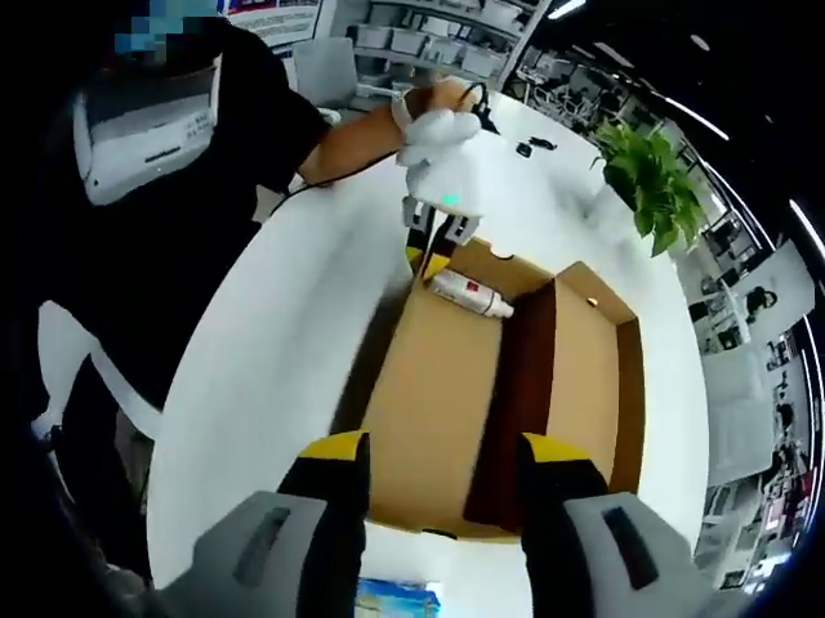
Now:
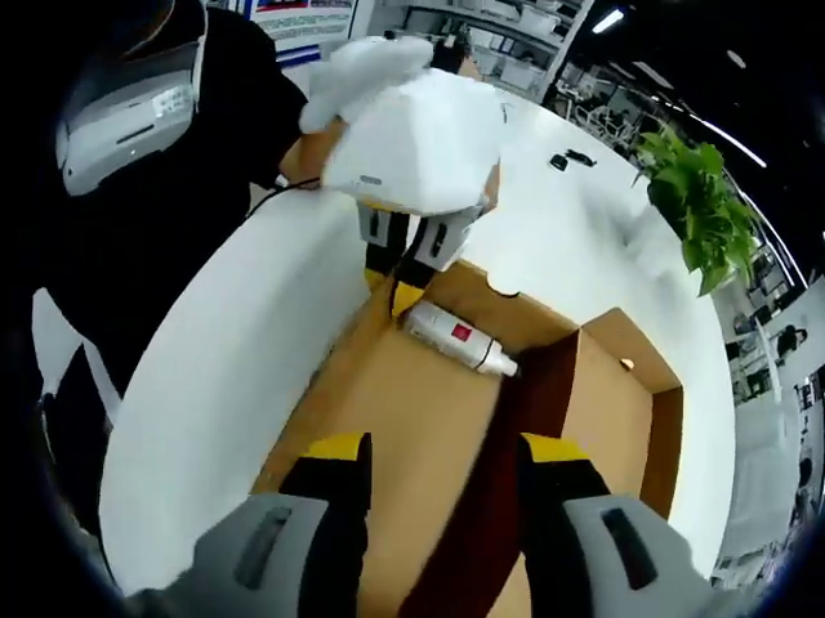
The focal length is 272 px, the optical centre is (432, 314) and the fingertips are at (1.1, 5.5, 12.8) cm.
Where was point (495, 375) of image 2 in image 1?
[498, 317]
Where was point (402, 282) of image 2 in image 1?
[436, 255]
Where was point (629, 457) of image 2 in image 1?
[605, 376]
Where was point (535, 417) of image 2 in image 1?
[531, 349]
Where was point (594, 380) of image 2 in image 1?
[570, 315]
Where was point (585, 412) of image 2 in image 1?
[568, 342]
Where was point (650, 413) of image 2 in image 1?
[615, 340]
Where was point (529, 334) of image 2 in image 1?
[520, 284]
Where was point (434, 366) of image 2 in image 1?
[453, 315]
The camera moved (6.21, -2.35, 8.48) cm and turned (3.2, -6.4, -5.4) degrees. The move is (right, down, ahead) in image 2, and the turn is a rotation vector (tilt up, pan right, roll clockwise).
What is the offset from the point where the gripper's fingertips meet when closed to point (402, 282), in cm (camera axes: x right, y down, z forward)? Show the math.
Same point in image 1: (436, 255)
Lens distortion: small
Corrected for the turn = (436, 255) rotated by (-3.2, 6.4, 5.4) degrees = (471, 272)
Parallax in x = 471 − 402 = 69 px
Pixels from centre = 471 − 432 = 39 px
Depth = (focal length × move right − pixels from centre × move ahead) / parallax = (272 × 6.21 − 39 × 8.48) / 69 = (1689.12 − 330.72) / 69 = 1358.4 / 69 = 19.7 cm
Right of the camera = (x − centre x) × depth / focal length = (402 − 432) × 19.7 / 272 = -2.2 cm
Down from the camera = (y − centre y) × depth / focal length = (282 − 314) × 19.7 / 272 = -2.3 cm
From the fingertips = (right, down, depth) − fingertips = (-2.2, -2.3, 19.7) − (1.1, 5.5, 12.8) = (-3.3, -7.8, 6.9) cm
Between the fingers? no
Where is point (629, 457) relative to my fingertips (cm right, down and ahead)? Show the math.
Same point in image 1: (605, 376)
Lens distortion: too large to triangulate
Estimated depth ≈ 17.0 cm
Right of the camera ≈ 17.7 cm
Down from the camera ≈ 12.9 cm
From the fingertips = (right, down, depth) − fingertips = (17.7, 12.9, 17.0) − (1.1, 5.5, 12.8) = (16.6, 7.4, 4.2) cm
Between the fingers? no
